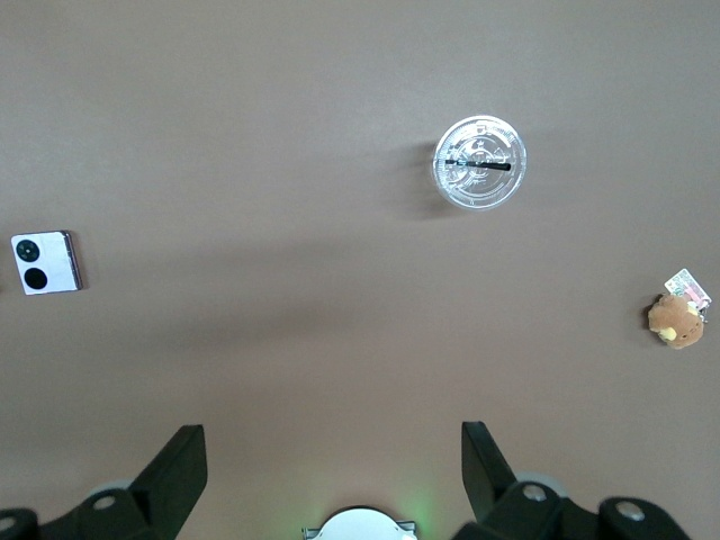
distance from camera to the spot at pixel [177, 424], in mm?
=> 671
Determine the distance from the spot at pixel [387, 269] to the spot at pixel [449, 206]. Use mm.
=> 123
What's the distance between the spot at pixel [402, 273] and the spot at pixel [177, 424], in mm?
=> 419
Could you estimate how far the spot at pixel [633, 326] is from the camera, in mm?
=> 643
